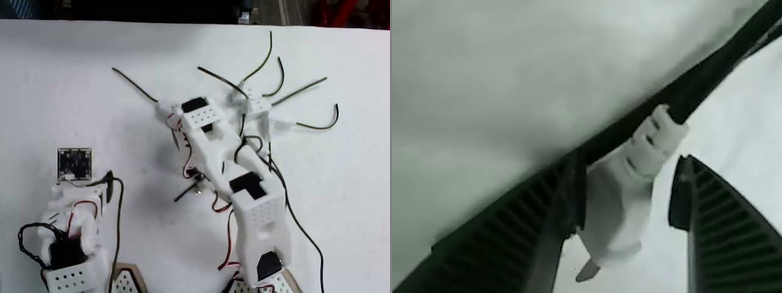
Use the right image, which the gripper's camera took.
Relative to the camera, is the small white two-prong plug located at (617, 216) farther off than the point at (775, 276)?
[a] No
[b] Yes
b

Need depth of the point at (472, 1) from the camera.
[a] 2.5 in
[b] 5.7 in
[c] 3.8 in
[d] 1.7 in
c

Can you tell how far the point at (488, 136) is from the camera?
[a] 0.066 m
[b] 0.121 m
b

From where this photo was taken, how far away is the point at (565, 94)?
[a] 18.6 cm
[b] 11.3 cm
b

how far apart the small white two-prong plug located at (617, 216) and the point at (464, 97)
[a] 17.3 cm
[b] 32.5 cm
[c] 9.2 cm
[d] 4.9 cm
d

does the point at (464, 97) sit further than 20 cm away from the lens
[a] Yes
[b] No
b

